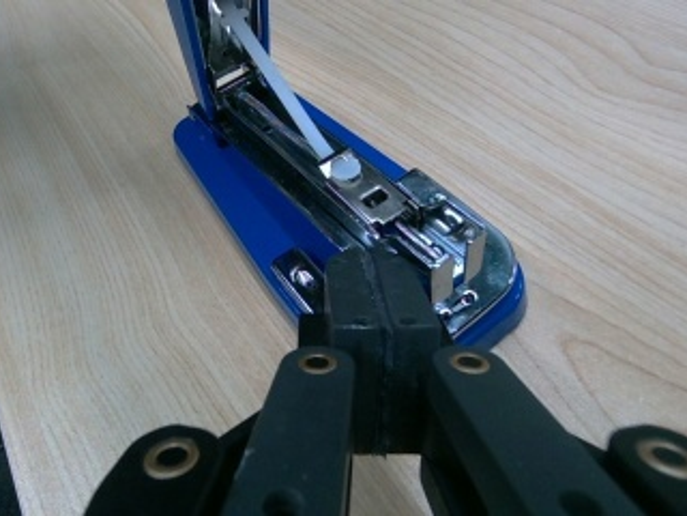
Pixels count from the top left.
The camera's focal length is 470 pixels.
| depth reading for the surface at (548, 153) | 16.1 centimetres |
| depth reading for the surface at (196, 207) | 16.4 centimetres |
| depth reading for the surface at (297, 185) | 13.1 centimetres |
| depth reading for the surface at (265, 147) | 13.9 centimetres |
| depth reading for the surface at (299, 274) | 11.7 centimetres |
